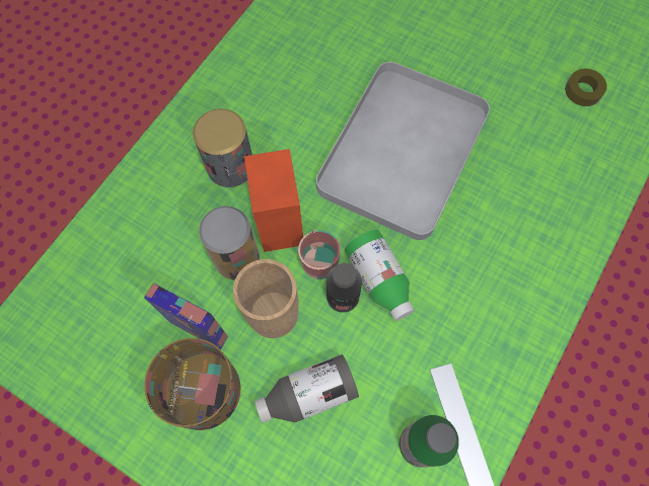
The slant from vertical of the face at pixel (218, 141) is 90°.
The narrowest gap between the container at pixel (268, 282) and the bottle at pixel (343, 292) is 4.0 centimeters.
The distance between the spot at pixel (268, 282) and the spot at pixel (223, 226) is 10.8 centimeters.
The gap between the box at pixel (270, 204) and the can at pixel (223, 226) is 0.7 centimeters.
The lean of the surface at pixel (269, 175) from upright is 90°.
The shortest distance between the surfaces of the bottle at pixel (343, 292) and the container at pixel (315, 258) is 0.8 centimeters.
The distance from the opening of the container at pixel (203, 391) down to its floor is 8.7 centimeters.
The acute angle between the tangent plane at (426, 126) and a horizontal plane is 0°.
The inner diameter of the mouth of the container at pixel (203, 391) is 10.3 centimeters.
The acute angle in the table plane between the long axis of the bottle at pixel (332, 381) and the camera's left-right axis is 21°.
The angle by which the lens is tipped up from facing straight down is 21°.
